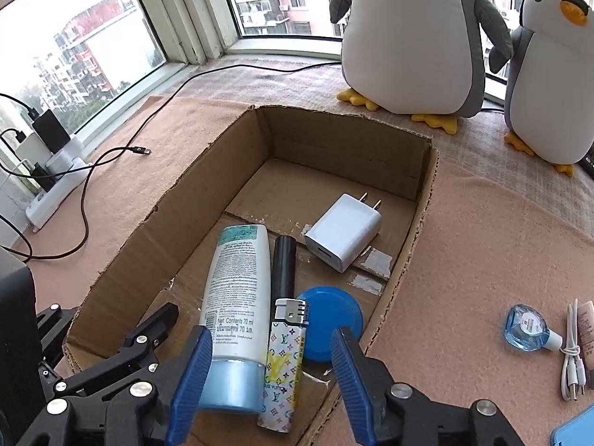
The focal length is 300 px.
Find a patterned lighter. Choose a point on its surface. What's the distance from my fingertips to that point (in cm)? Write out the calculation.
Where the fingertips would meet: pixel (273, 338), depth ≈ 12.9 cm
Patterned lighter: pixel (289, 324), depth ≈ 17.6 cm
Ahead = object depth - fingertip depth = 17.6 - 12.9 = 4.7 cm
Right of the fingertips ≈ 1.0 cm
Down from the fingertips ≈ 0.5 cm
Straight-line distance = √(ahead² + right² + down²) = √(4.7² + 1.0² + 0.5²) = 4.8 cm
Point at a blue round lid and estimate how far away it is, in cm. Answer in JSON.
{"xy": [331, 307], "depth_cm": 18.3}
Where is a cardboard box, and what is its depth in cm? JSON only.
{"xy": [275, 170], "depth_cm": 27.7}
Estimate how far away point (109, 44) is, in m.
0.385
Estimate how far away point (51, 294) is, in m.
0.276
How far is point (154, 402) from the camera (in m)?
0.072
